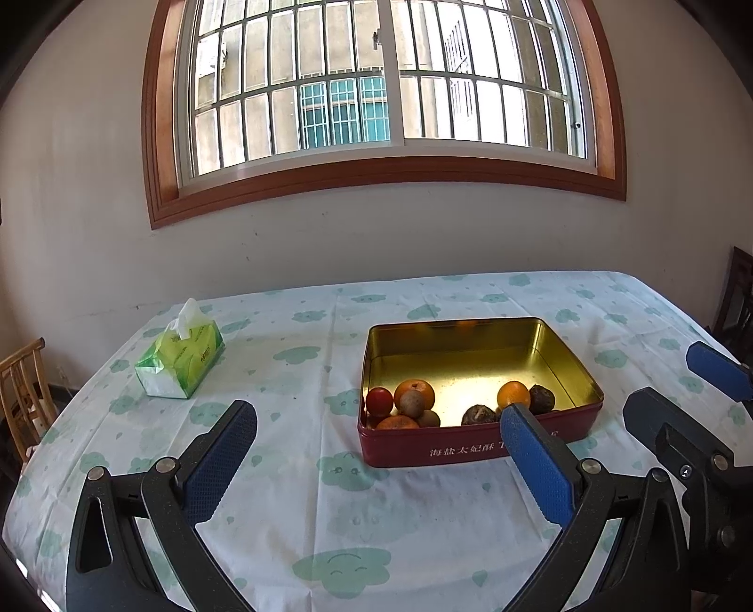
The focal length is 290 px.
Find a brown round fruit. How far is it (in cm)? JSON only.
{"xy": [401, 422], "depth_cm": 24.6}
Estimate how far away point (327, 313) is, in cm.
53.2
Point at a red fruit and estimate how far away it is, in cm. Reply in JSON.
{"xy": [380, 398], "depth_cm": 28.5}
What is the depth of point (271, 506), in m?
0.199
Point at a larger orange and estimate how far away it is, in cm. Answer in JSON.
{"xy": [513, 391], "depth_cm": 26.7}
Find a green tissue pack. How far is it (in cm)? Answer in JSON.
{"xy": [181, 356], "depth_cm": 33.0}
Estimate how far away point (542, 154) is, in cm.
70.8
